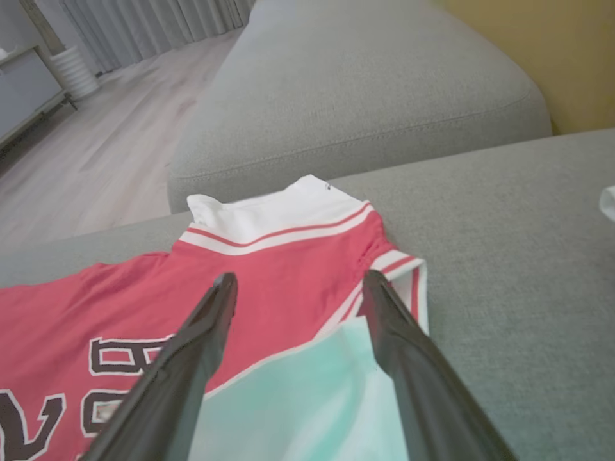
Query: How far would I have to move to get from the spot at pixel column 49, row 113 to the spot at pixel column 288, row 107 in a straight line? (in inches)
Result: 120.8
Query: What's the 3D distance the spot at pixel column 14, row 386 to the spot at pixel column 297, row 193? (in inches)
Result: 9.6
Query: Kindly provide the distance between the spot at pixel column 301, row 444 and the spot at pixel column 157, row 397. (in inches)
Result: 3.6
